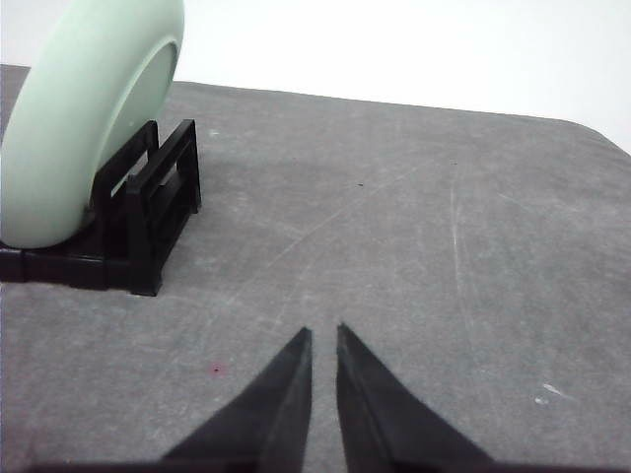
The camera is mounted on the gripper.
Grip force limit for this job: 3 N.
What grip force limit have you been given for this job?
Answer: The grip force limit is 3 N.
dist the spot at column 331, row 439 to the pale green plate near column 85, row 122? A rough figure will do.
Answer: 19 centimetres
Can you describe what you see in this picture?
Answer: A pale green plate stands in a black rack at the left of a mostly empty grey tabletop, with dark gripper fingers visible at the bottom.
Judging from the image, how far is the spot at column 267, row 56 from the spot at column 114, row 123? A rough figure will do.
Answer: 46 centimetres
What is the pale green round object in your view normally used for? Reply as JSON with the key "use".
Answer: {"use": "holding or serving food"}
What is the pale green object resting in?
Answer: A black rack
How far is the pale green plate near column 85, row 122 from where the picture was taken? A rough figure will do.
Answer: 21 centimetres
Check whether the distance from the camera to the spot at column 267, row 56 exceeds 100 centimetres.
Answer: no
